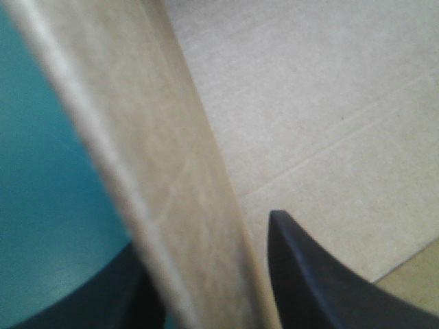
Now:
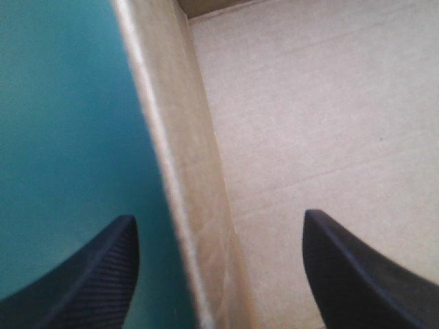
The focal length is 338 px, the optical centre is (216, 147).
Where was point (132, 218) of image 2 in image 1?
on the gripper
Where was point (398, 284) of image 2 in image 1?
on the gripper
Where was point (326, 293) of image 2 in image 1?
on the gripper
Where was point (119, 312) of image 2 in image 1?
on the gripper
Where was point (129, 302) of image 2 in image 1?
on the gripper
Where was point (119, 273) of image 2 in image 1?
on the gripper
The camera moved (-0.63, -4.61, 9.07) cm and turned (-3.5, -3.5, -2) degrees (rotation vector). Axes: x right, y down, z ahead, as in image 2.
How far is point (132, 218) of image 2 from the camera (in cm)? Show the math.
Same point in image 1: it moves with the camera, so can't triangulate
Estimated depth ≈ 11.3 cm
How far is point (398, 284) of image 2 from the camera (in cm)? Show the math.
Same point in image 1: it moves with the camera, so can't triangulate
Estimated depth ≈ 7.2 cm
